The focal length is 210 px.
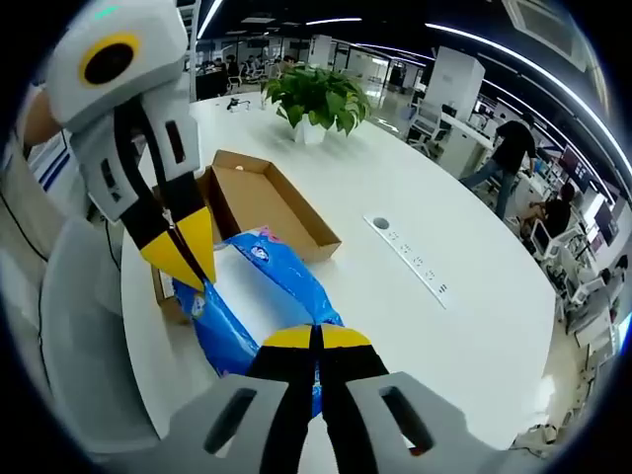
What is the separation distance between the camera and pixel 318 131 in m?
0.70

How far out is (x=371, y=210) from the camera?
51.1 cm

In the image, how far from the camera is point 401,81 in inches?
170.50

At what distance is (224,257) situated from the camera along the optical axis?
5.73 inches

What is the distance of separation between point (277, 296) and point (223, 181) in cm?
33.7

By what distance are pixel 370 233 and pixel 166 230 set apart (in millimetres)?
416

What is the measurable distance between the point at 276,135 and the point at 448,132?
298.4 cm

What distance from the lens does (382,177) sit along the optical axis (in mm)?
637

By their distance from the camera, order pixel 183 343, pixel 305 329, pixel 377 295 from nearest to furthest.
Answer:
1. pixel 305 329
2. pixel 183 343
3. pixel 377 295

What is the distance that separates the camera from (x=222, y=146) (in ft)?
2.17

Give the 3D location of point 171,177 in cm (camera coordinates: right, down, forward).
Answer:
(-7.8, -3.0, 8.9)

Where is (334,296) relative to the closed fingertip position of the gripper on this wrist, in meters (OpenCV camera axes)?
(0.019, 0.053, 0.215)

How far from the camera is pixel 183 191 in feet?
0.32

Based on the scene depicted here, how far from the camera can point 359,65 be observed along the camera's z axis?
15.368 feet

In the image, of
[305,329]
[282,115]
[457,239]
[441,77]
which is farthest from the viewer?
[441,77]

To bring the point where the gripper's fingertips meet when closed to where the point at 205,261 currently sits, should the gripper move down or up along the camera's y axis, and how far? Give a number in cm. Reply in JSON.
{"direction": "up", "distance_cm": 3.9}

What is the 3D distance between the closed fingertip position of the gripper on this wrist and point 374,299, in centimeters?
24.6

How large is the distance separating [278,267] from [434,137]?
3.27m

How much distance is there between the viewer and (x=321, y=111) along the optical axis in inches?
22.60

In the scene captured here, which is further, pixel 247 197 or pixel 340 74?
pixel 340 74

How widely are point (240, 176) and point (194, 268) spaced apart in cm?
38.1

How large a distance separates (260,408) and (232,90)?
593.1 cm

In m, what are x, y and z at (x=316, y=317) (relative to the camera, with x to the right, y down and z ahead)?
(0.000, 0.053, 0.125)

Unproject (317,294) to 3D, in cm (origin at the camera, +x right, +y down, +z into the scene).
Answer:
(0.0, 4.2, 13.8)

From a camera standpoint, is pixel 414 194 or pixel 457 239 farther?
pixel 414 194

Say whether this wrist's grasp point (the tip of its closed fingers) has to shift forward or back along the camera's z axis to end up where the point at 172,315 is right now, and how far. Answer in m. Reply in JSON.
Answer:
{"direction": "forward", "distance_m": 0.102}
